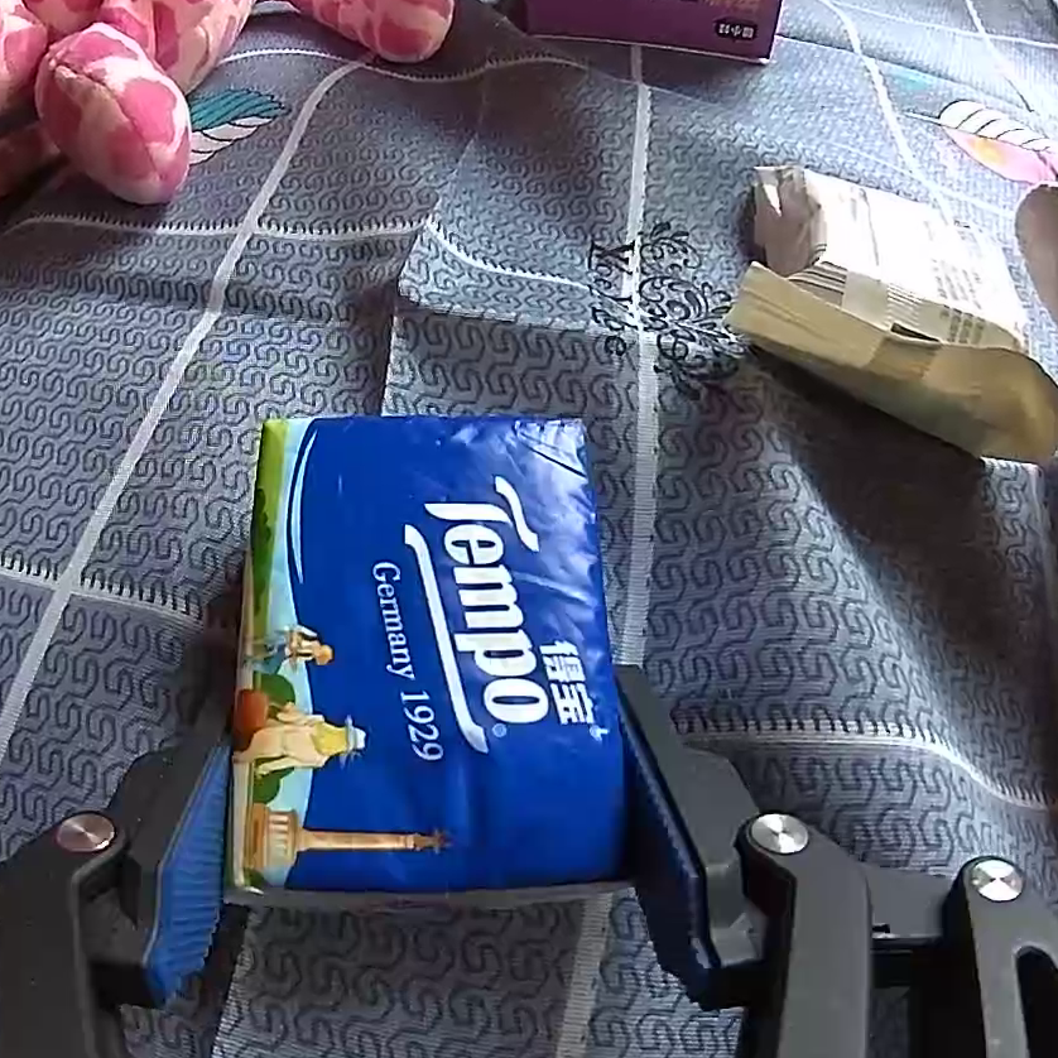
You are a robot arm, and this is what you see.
the Tempo tissue pack near (434, 654) aperture needed	5.0 cm.
